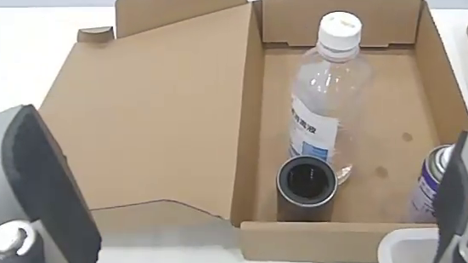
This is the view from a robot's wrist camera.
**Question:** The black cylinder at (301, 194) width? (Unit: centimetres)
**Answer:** 4.9 cm

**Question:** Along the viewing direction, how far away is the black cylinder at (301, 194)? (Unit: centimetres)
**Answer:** 35.2 cm

